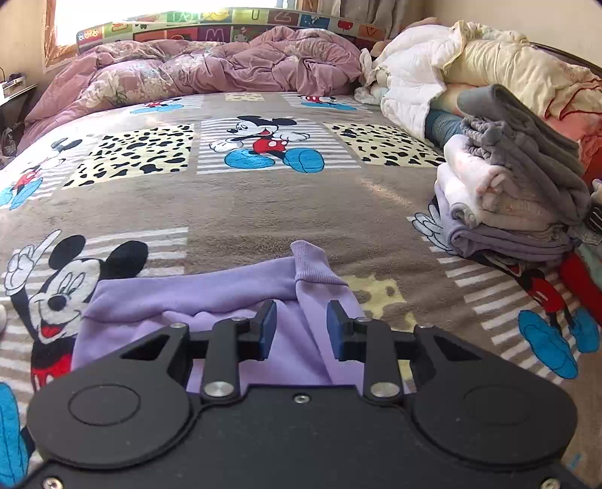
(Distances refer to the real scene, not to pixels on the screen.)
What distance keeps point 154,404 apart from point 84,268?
29.9 centimetres

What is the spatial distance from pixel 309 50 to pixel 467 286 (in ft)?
4.00

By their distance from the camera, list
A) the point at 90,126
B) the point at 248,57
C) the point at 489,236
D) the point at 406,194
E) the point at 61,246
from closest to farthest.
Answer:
the point at 61,246 < the point at 489,236 < the point at 406,194 < the point at 90,126 < the point at 248,57

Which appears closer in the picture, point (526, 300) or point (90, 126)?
point (526, 300)

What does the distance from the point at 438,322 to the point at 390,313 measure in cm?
5.5

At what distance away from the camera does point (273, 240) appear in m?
0.32

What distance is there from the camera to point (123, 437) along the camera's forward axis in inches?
1.49

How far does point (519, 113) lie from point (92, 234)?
588mm

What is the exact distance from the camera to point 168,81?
899mm

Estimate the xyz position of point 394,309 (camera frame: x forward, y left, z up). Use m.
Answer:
(0.271, -0.094, -0.069)

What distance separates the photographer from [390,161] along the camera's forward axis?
0.57 metres

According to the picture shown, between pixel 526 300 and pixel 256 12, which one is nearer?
pixel 526 300

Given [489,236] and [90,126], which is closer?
[489,236]

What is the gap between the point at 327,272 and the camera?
0.879 feet

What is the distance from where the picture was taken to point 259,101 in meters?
0.88

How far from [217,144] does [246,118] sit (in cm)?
20.3

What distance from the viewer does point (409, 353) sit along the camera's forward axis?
0.287 ft

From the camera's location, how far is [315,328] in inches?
8.29

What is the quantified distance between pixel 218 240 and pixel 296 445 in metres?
0.29

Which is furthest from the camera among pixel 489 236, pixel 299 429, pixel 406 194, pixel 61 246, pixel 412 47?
pixel 412 47

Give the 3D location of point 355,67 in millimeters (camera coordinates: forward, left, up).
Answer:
(1039, -232, 761)

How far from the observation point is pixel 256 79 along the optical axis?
1015 millimetres

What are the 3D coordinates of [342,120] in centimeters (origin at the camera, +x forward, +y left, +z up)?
(76.7, -11.9, 35.8)
